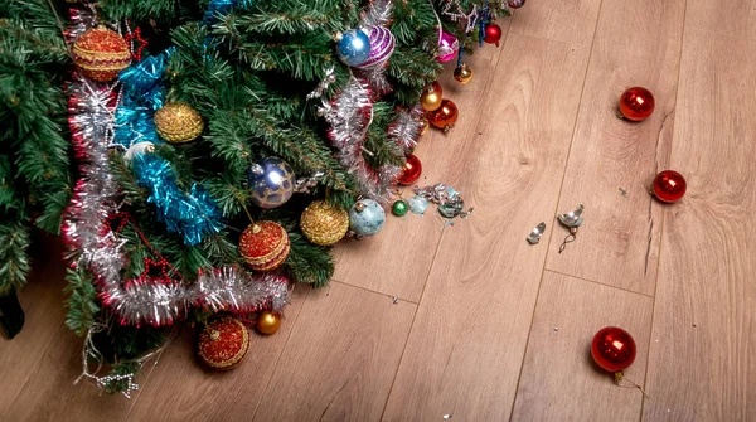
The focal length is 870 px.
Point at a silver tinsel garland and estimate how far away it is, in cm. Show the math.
Location: (108, 246)
Endpoints: (68, 32), (189, 306)
Span in pixels = sqrt((189 - 68)**2 + (306 - 32)**2) = 300 px
Real span ~ 38.6 cm
Depth = focal length * real span / span in pixels = 870 * 38.6 / 300 = 111.9 cm
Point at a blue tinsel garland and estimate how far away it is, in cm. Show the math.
Location: (153, 166)
Endpoints: (130, 68), (193, 242)
Span in pixels = sqrt((193 - 130)**2 + (242 - 68)**2) = 185 px
Real span ~ 24.4 cm
Depth = focal length * real span / span in pixels = 870 * 24.4 / 185 = 114.7 cm
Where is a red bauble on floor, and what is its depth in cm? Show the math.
Location: (612, 349)
Endpoints: (599, 331), (626, 367)
Span in pixels = sqrt((626 - 599)**2 + (367 - 331)**2) = 45 px
Real span ~ 6.5 cm
Depth = focal length * real span / span in pixels = 870 * 6.5 / 45 = 125.7 cm
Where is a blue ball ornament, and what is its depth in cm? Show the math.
Location: (271, 183)
Endpoints: (266, 208), (274, 156)
Span in pixels = sqrt((274 - 266)**2 + (208 - 156)**2) = 53 px
Real span ~ 7.1 cm
Depth = focal length * real span / span in pixels = 870 * 7.1 / 53 = 116.5 cm
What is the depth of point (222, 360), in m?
1.254
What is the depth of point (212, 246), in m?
1.208
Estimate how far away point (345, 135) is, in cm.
123.2
